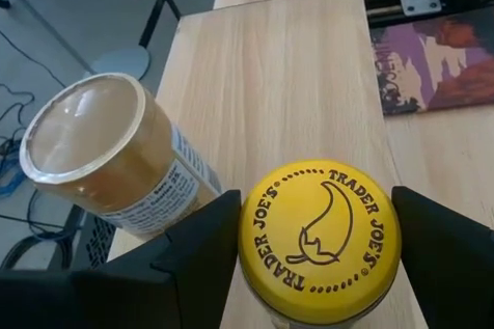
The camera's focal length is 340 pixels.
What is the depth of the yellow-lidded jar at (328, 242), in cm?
9.4
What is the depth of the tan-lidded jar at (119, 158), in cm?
14.0
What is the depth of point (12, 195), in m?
1.49
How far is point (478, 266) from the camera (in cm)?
6.5
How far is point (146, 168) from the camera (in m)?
0.14
